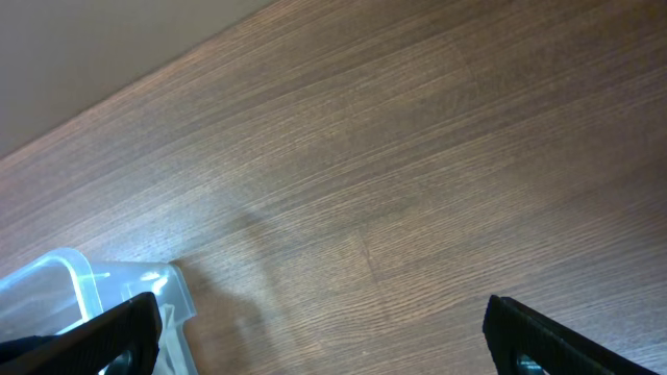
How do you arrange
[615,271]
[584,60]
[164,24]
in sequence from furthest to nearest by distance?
1. [164,24]
2. [584,60]
3. [615,271]

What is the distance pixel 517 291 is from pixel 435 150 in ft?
0.498

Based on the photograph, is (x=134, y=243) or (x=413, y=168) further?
(x=134, y=243)

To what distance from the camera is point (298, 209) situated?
14.33 inches

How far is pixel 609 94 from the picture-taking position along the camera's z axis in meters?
0.314

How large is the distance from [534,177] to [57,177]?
0.565m

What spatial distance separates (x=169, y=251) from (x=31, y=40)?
0.251 m

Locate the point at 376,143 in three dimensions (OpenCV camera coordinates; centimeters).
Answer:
(4.9, -4.5, 35.5)

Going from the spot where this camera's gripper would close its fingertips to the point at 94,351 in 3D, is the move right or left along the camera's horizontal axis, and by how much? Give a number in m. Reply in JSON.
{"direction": "left", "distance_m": 0.048}

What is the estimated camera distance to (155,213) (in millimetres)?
401

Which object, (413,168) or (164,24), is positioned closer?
(413,168)

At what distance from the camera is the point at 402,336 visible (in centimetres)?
32.4

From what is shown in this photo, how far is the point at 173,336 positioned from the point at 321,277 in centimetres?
16.8

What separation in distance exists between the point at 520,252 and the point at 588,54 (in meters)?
0.202

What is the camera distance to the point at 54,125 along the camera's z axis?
45.0 centimetres

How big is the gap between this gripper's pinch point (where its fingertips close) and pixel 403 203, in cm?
25.8

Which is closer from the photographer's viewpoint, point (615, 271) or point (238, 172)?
point (615, 271)

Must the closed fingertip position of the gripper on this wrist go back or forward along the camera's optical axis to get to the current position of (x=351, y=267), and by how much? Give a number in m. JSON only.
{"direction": "forward", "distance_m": 0.249}

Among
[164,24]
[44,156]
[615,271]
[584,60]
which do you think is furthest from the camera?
[44,156]

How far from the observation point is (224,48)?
0.411m

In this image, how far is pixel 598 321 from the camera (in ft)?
0.958

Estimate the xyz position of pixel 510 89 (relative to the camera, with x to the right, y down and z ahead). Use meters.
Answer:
(0.179, -0.097, 0.334)

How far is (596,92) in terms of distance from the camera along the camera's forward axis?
0.317m

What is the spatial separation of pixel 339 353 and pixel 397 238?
0.129 metres

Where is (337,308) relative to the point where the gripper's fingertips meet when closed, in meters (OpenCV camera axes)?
(0.007, 0.089, 0.247)

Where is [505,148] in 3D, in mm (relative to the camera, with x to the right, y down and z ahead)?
(171, -37, 327)

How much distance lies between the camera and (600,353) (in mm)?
62
